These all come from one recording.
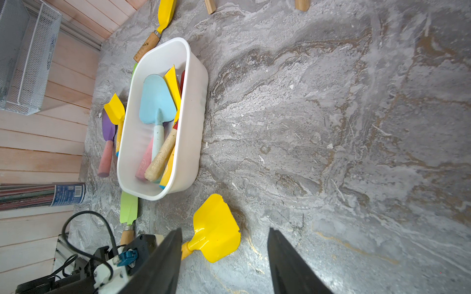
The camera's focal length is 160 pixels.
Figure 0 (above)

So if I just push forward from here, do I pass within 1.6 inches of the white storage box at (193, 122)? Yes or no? no
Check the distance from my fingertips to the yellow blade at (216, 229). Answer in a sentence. It's 6.2 inches.
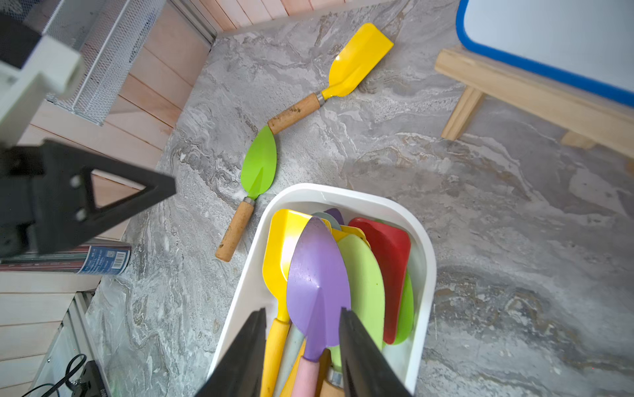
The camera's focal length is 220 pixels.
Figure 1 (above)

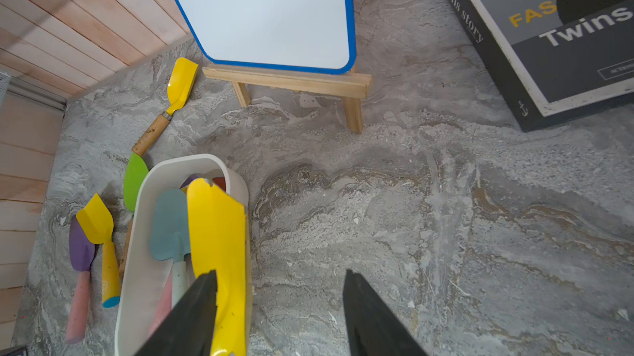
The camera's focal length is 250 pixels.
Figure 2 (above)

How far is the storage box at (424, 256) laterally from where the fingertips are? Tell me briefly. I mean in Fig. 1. 3.3 inches right, approximately.
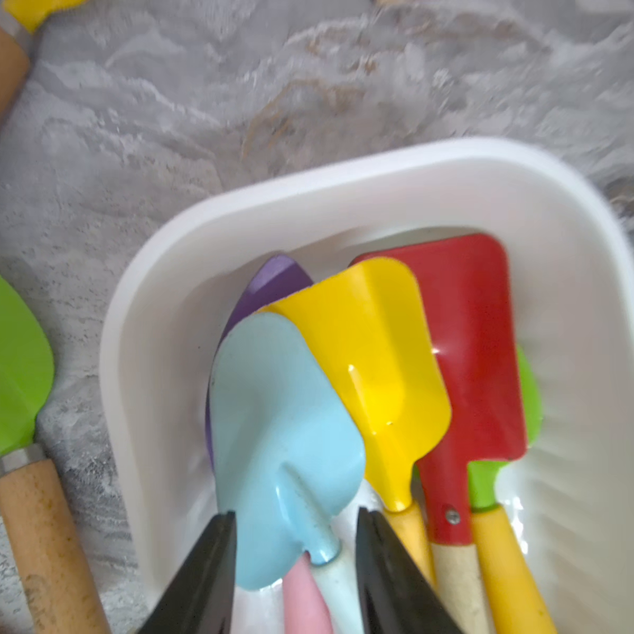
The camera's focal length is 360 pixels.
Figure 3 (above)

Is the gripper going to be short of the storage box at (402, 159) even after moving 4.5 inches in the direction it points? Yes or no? no
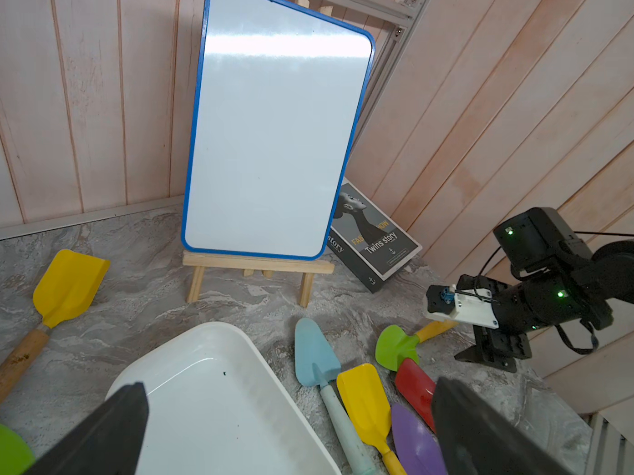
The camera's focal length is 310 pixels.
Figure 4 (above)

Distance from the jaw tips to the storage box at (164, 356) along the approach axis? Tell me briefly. 6.9 inches.
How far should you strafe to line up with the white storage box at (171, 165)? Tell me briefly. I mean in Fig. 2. Looks like 6.3 inches left.
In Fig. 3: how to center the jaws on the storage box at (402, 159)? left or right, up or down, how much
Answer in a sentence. I'd say 1.2 inches right and 3.2 inches up.
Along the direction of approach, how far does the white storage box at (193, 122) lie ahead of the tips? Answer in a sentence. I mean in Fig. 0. I'd say 7.2 inches.
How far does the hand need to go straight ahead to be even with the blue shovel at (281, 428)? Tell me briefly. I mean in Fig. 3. Something like 1.4 inches.
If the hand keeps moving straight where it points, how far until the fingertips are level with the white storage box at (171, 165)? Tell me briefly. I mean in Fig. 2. About 9.5 inches along the axis.
